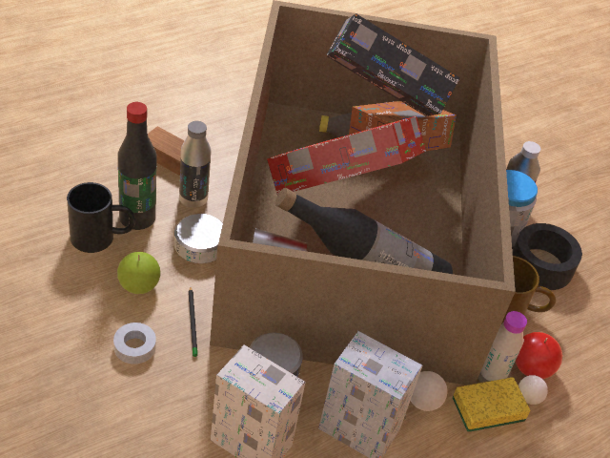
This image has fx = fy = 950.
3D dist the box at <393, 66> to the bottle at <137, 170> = 0.44m
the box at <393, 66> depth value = 1.53m
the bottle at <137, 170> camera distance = 1.47m
